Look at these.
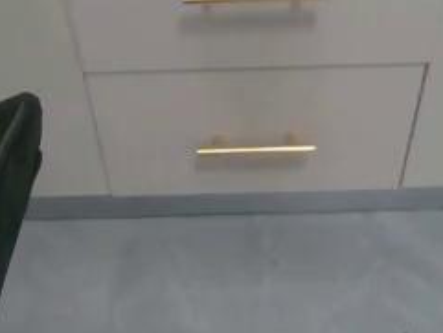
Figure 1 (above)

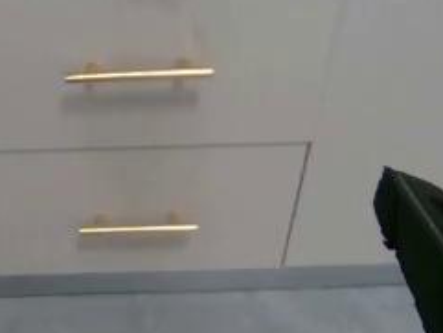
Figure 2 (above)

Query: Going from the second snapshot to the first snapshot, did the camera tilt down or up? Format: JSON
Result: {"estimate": "down"}
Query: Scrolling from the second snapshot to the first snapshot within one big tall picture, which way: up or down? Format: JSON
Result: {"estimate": "down"}
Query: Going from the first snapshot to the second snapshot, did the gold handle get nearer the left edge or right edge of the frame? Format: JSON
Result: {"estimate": "left edge"}
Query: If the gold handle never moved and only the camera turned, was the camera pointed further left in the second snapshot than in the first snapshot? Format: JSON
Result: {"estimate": "no"}
